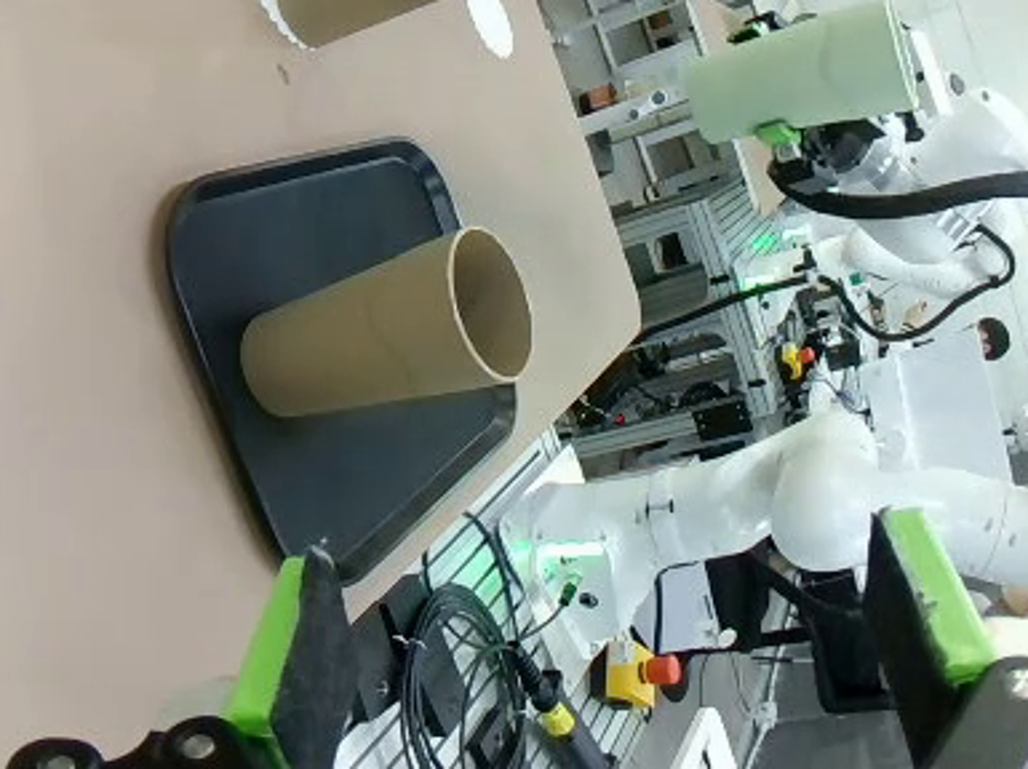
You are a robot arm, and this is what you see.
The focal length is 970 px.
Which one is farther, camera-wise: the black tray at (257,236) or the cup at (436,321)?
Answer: Looks like the black tray.
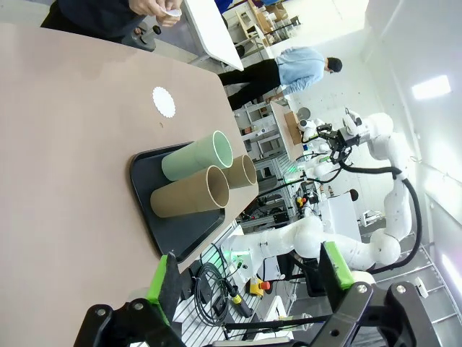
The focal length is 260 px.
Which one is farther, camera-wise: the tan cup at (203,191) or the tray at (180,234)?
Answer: Looks like the tray.
